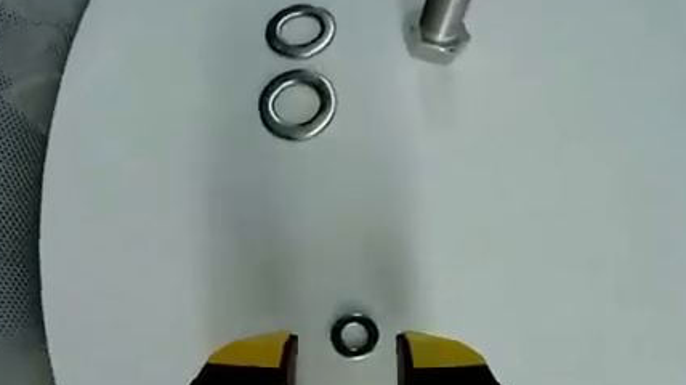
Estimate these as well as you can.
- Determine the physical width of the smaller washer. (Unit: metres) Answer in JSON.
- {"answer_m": 0.020}
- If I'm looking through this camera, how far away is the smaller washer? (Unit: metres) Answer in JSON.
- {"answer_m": 0.132}
